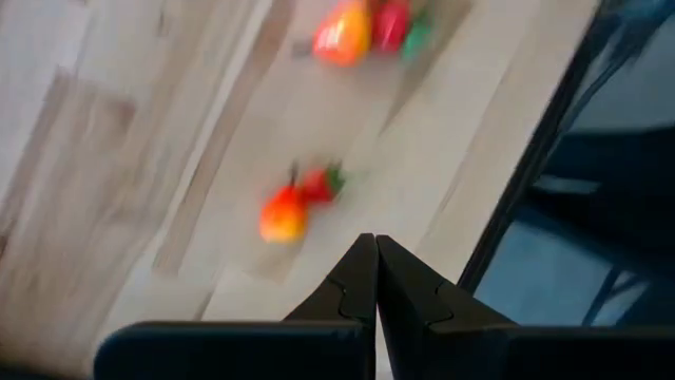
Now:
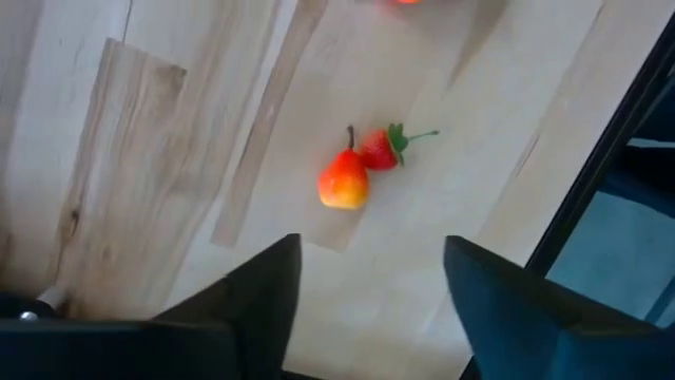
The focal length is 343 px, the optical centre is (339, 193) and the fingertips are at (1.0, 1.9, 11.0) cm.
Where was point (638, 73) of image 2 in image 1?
[538, 125]
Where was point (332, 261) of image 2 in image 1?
[271, 292]
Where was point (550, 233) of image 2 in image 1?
[474, 259]
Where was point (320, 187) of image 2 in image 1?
[262, 220]
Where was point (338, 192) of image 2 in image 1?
[277, 226]
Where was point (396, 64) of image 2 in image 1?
[335, 112]
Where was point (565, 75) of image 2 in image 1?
[480, 126]
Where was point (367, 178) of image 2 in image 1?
[306, 213]
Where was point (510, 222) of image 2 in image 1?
[439, 250]
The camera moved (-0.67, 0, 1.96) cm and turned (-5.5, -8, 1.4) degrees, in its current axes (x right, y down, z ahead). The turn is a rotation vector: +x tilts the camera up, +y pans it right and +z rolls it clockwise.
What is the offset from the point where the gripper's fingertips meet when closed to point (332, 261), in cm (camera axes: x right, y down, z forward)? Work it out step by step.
In image 1: (271, 292)
Lens distortion: small
With the camera's turn undone = (271, 292) rotated by (5.5, 8, -1.4) degrees = (323, 257)
Disparity in x = 323 - 332 = -9 px, too small to triangulate
Depth by eye ~ 24.1 cm
Right of the camera = (x - centre x) * depth / focal length = (332 - 339) * 24.1 / 343 = -0.5 cm
Down from the camera = (y - centre y) * depth / focal length = (261 - 193) * 24.1 / 343 = 4.8 cm
Offset = (right, down, depth) - fingertips = (-0.5, 4.8, 24.1) - (1.0, 1.9, 11.0) = (-1.5, 2.9, 13.1) cm
Between the fingers? no
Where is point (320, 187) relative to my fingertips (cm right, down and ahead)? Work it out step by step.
In image 1: (262, 220)
Lens distortion: small
With the camera's turn undone = (262, 220) rotated by (5.5, 8, -1.4) degrees = (312, 188)
Disparity in x = 312 - 320 = -8 px, too small to triangulate
Depth by eye ~ 20.7 cm
Right of the camera = (x - centre x) * depth / focal length = (320 - 339) * 20.7 / 343 = -1.1 cm
Down from the camera = (y - centre y) * depth / focal length = (187 - 193) * 20.7 / 343 = -0.4 cm
Offset = (right, down, depth) - fingertips = (-1.1, -0.4, 20.7) - (1.0, 1.9, 11.0) = (-2.1, -2.3, 9.7) cm
Between the fingers? no
